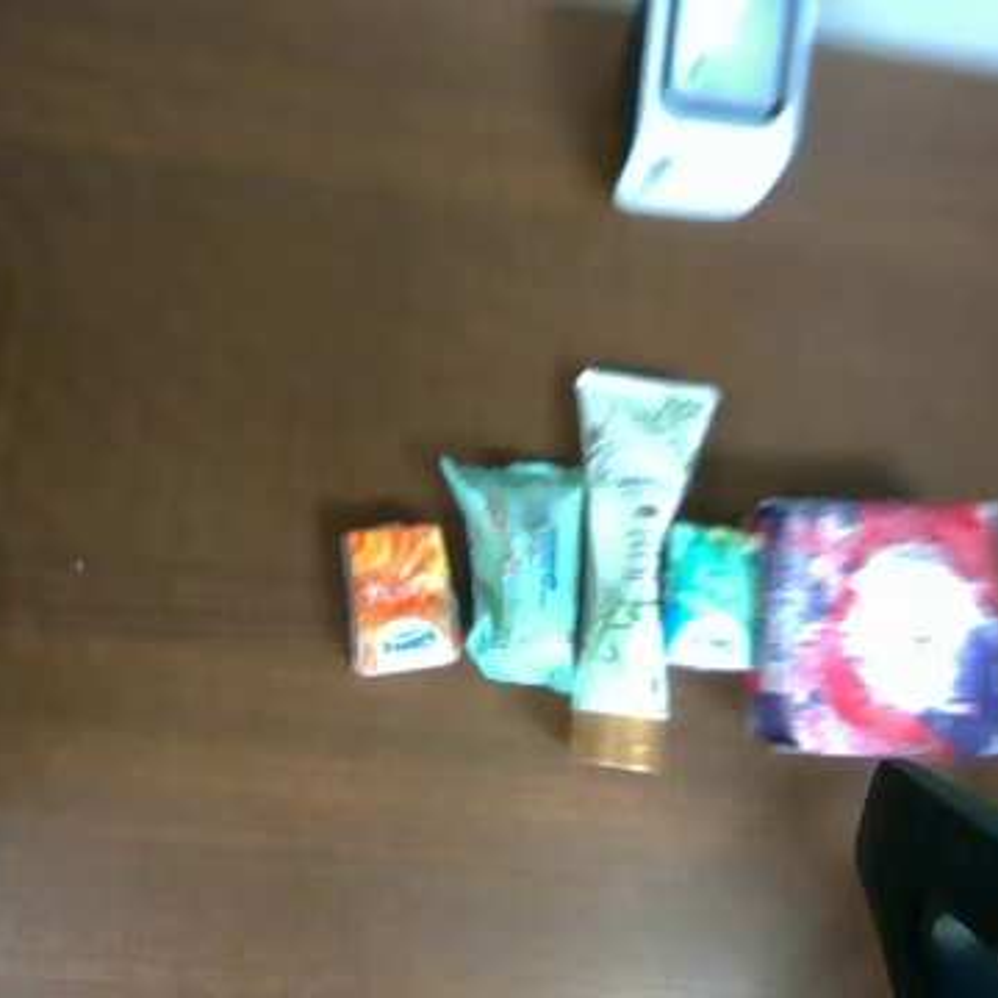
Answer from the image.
<question>What's the distance to the packet at (522,497) from the camera position?</question>
<answer>47.7 centimetres.</answer>
<question>Give me the depth of the Pantene tube.</question>
<answer>49.9 centimetres.</answer>
<question>Let's figure out how wide the orange box is.</question>
<answer>5.4 centimetres.</answer>
<question>Depth of the orange box from the viewer?</question>
<answer>47.1 centimetres.</answer>
